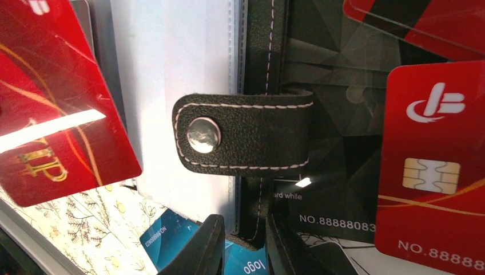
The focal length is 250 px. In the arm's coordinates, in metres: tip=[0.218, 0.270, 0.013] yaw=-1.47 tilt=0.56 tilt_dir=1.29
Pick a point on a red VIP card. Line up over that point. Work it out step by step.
Red VIP card: at (68, 154)
Spot straight below the gripper: (248, 227)
Error right in the image: about -0.062 m
Error up in the image: about 0.028 m
Image right, in the arm's axes = (cos(yaw), sin(yaw)) = (cos(-1.47), sin(-1.47)) = (0.101, -0.995)
Image up, in the arm's axes = (-sin(yaw), cos(yaw)) = (0.995, 0.101)
Move = error right * image right + error up * image up = -0.062 * (0.101, -0.995) + 0.028 * (0.995, 0.101) = (0.022, 0.065) m
Goal = tip + move = (0.218, 0.270) + (0.022, 0.065) = (0.240, 0.335) m
Distance to move = sqrt(0.022^2 + 0.065^2) = 0.069 m
Lined up already (within 0.02 m)? 0.069 >= 0.02, so no
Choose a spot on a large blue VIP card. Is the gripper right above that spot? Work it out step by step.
Large blue VIP card: at (164, 240)
Spot straight below the gripper: (248, 227)
Error right in the image: about -0.056 m
Error up in the image: about -0.028 m
Image right, in the arm's axes = (cos(yaw), sin(yaw)) = (cos(-1.47), sin(-1.47)) = (0.101, -0.995)
Image up, in the arm's axes = (-sin(yaw), cos(yaw)) = (0.995, 0.101)
Move = error right * image right + error up * image up = -0.056 * (0.101, -0.995) + (-0.028) * (0.995, 0.101) = (-0.034, 0.053) m
Goal = tip + move = (0.218, 0.270) + (-0.034, 0.053) = (0.184, 0.323) m
Distance to move = sqrt((-0.034)^2 + 0.053^2) = 0.063 m
Lined up (within 0.02 m)? 0.063 >= 0.02, so no
